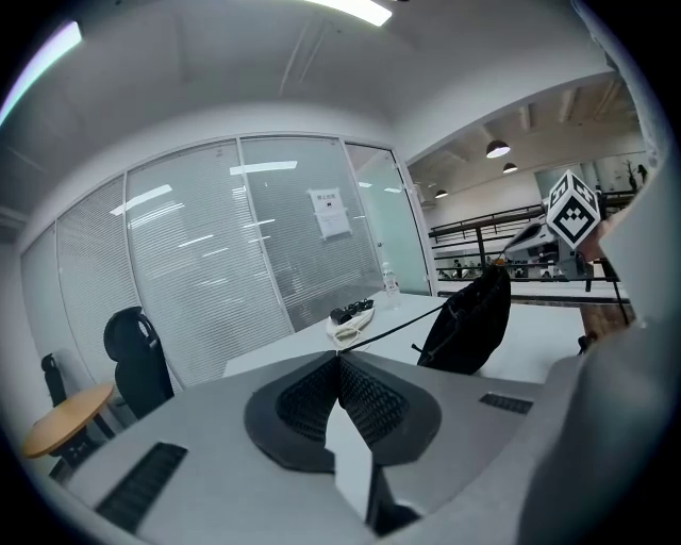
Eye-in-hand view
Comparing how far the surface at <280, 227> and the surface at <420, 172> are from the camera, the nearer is the surface at <280, 227>.
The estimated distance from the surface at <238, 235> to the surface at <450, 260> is 10 ft.
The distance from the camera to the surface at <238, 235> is 4 ft.
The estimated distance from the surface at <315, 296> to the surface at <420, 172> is 15 ft.
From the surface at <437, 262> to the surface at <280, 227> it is 8 ft.
